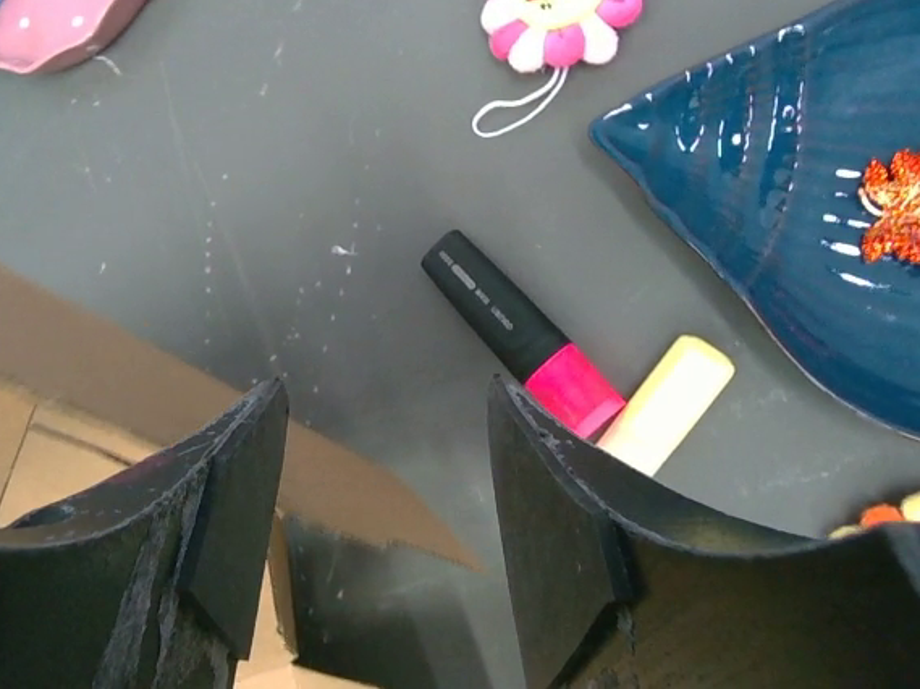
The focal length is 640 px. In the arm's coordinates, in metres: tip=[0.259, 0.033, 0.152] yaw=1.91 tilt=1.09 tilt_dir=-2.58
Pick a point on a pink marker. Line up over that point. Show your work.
Pink marker: at (537, 353)
Spot straight below the gripper: (516, 404)
Error right in the image ≈ 0.013 m
Error up in the image ≈ 0.021 m
Image right, in the arm's axes = (cos(yaw), sin(yaw)) = (cos(1.91), sin(1.91)) = (-0.333, 0.943)
Image up, in the arm's axes = (-sin(yaw), cos(yaw)) = (-0.943, -0.333)
Move = error right × image right + error up × image up = 0.013 × (-0.333, 0.943) + 0.021 × (-0.943, -0.333) = (-0.024, 0.005) m
Target = tip + move = (0.259, 0.033) + (-0.024, 0.005) = (0.235, 0.038) m
Distance to move = √((-0.024)² + 0.005²) = 0.025 m
Already lined up (within 0.02 m)? 0.025 ≥ 0.02, so no
